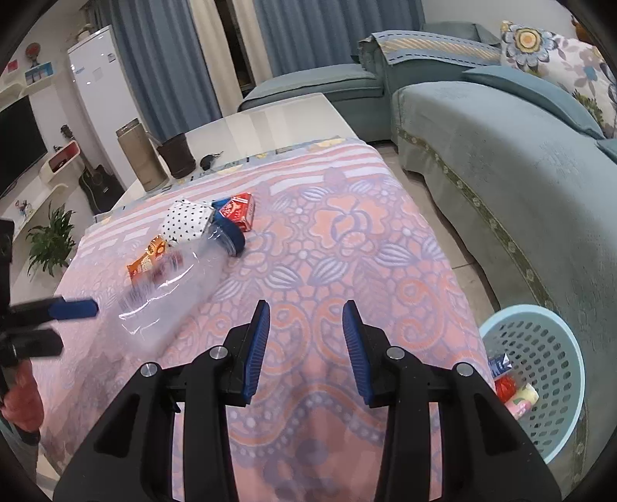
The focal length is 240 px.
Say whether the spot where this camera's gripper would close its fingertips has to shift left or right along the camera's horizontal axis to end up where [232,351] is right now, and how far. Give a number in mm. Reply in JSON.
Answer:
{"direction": "left", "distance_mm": 28}

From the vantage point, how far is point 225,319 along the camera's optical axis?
19.0 centimetres

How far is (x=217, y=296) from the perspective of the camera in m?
0.209

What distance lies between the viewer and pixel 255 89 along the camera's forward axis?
1.208 m

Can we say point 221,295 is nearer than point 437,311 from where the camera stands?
No

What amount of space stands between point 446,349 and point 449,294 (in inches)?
1.78

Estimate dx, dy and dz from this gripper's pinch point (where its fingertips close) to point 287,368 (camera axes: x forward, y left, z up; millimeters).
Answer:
(21, 15, -44)

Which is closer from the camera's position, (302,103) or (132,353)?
(132,353)

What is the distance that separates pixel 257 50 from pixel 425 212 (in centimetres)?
193.3

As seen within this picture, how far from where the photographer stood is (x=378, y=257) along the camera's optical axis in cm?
19.6

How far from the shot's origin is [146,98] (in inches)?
61.17

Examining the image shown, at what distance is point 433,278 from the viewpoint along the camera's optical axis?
16.9cm

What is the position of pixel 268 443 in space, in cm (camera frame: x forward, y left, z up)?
(11.4, 2.5, -12.2)

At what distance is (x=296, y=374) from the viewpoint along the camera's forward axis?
14.6 centimetres

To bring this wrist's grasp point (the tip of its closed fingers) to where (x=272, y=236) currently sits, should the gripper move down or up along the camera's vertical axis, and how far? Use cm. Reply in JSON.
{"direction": "up", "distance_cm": 5.1}

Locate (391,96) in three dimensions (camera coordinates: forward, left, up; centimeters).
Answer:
(84.3, -37.1, 68.2)

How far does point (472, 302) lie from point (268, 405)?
0.615m

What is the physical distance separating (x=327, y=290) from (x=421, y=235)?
0.330 feet

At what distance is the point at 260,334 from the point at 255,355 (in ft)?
0.041

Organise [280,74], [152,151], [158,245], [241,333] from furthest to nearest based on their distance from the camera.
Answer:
1. [280,74]
2. [152,151]
3. [158,245]
4. [241,333]

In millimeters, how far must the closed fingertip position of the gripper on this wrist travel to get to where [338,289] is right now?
61

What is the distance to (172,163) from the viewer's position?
453 mm

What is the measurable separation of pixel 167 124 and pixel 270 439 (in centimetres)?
257.7

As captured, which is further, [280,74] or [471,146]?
[280,74]

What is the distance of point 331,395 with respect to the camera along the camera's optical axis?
13.1 centimetres

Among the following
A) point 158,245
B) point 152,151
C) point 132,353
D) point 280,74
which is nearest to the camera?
point 132,353

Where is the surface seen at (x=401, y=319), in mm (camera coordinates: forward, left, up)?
(154, -66, -48)
